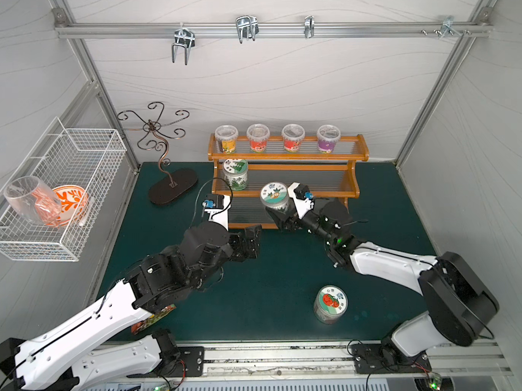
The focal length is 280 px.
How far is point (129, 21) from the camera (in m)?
0.826
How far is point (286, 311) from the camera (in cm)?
84.0
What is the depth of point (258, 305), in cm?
84.7
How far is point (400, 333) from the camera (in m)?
0.634
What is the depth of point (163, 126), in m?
0.903
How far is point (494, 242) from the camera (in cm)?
78.4
